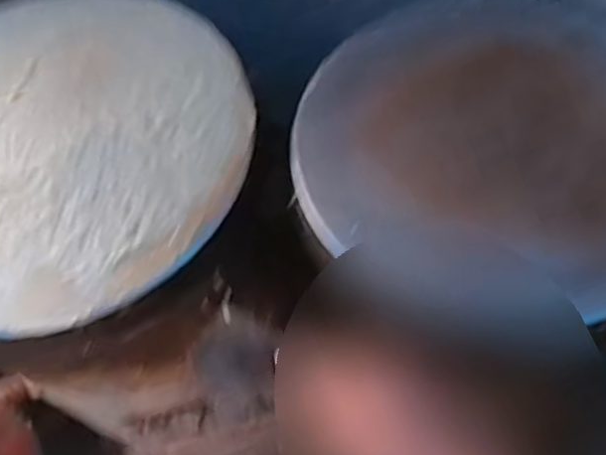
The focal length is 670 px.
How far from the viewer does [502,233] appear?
1.854 feet

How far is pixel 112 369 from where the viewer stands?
671mm

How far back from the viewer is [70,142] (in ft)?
2.047

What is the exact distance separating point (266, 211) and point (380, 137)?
23.7 centimetres

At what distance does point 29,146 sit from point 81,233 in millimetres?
111

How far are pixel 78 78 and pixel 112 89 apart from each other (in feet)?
0.124

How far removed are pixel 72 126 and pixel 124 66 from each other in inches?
3.24

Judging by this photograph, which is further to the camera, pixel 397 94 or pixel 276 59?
pixel 276 59

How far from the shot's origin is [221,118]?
0.635 meters

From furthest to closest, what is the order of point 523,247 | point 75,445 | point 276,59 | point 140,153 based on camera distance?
point 75,445 → point 276,59 → point 140,153 → point 523,247

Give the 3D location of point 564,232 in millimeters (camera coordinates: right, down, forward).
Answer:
(223, 4, 562)

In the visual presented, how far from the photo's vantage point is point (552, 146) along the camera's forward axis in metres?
0.599

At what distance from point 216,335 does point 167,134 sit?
0.223 m

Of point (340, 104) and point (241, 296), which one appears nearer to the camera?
point (340, 104)

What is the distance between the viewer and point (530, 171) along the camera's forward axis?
59.6 centimetres

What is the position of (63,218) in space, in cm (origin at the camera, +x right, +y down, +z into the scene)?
(-20.9, -0.9, 59.2)

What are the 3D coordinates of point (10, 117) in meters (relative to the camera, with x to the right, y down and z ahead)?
(-0.279, -0.106, 0.643)

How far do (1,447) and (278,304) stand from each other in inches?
17.57

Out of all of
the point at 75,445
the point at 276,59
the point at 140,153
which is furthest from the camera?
the point at 75,445

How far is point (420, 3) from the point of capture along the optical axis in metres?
0.850

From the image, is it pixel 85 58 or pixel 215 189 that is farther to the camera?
pixel 85 58

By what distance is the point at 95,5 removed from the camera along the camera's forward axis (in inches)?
27.35

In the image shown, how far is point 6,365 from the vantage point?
566 millimetres
